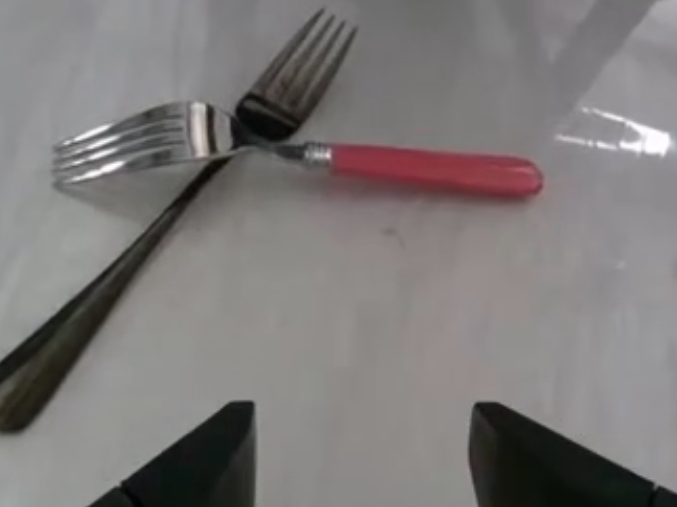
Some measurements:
Prompt: Sideways, where's the dark fork shaft at pixel 13,390 compared to the fingertips?
Response: Just about 9.7 centimeters to the left.

Prompt: What advance is still needed to bring the fingertips level with the dark fork shaft at pixel 13,390?
Response: About 8.7 centimeters, forward only.

